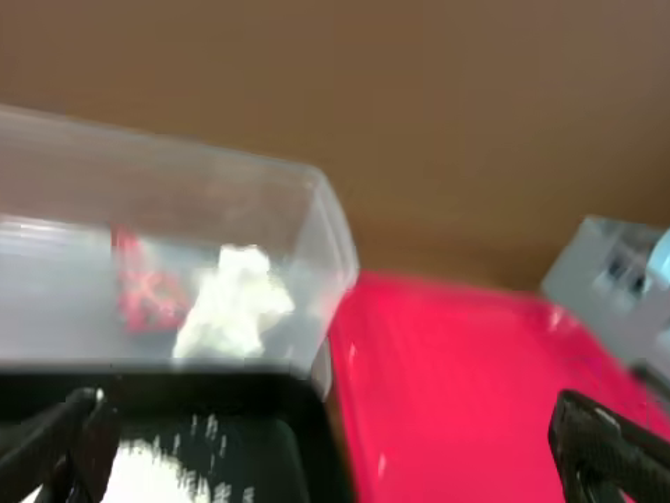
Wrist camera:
Seen from the wrist camera, the black tray at (275, 463) sits off the gripper axis vertically, at 16.0 centimetres down.
From the hand's current position, the black tray at (275, 463) is to the left.
